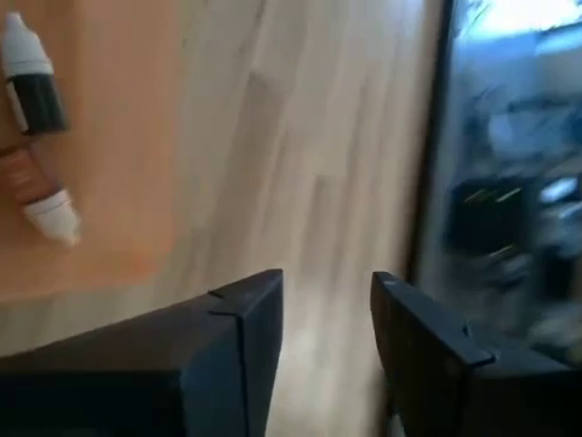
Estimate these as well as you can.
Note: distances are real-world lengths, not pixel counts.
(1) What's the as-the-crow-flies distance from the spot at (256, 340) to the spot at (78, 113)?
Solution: Estimated: 171 millimeters.
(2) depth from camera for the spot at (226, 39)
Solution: It's 258 millimeters away.
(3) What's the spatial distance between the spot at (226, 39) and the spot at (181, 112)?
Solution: I get 63 millimeters.
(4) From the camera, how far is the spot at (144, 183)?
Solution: Estimated at 219 millimeters.
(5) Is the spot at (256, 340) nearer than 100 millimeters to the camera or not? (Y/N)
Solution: Y
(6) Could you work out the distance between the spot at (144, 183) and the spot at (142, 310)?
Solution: About 71 millimeters apart.
